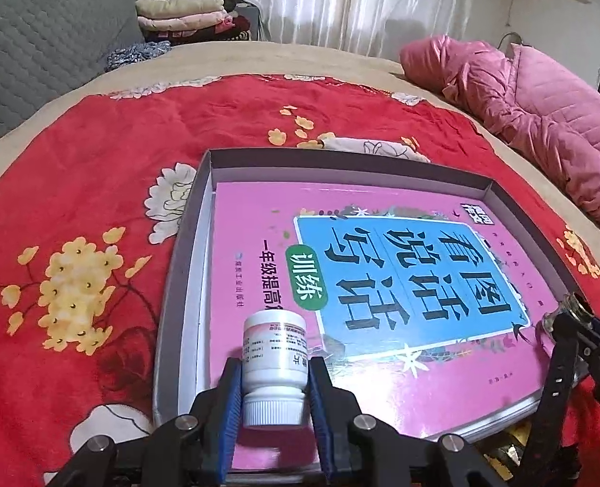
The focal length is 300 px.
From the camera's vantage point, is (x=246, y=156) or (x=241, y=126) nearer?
(x=246, y=156)

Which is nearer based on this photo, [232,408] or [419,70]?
[232,408]

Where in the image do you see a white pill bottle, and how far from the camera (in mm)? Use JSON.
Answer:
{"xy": [275, 358], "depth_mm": 102}

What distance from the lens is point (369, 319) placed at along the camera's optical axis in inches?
6.09

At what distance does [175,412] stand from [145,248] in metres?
0.119

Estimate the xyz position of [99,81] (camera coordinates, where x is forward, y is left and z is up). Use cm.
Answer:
(61.5, 55.4, 50.7)

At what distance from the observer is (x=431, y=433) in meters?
0.109

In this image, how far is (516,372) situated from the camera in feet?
0.448

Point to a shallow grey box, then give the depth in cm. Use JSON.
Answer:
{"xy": [177, 287], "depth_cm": 12.8}

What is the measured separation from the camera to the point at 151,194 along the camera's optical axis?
0.209m

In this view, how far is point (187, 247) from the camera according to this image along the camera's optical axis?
0.154 m

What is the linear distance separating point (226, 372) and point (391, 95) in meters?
0.662

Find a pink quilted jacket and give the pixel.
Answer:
(568, 138)

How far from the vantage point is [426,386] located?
0.127 metres

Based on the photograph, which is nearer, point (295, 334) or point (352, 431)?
point (352, 431)

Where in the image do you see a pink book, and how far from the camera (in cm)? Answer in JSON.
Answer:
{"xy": [376, 291], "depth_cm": 17.0}

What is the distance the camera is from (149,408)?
101 millimetres

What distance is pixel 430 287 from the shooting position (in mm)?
179

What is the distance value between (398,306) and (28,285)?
0.789 ft

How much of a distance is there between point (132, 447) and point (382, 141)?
37.3cm

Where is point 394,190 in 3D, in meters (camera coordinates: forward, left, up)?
(0.266, -0.089, 0.051)
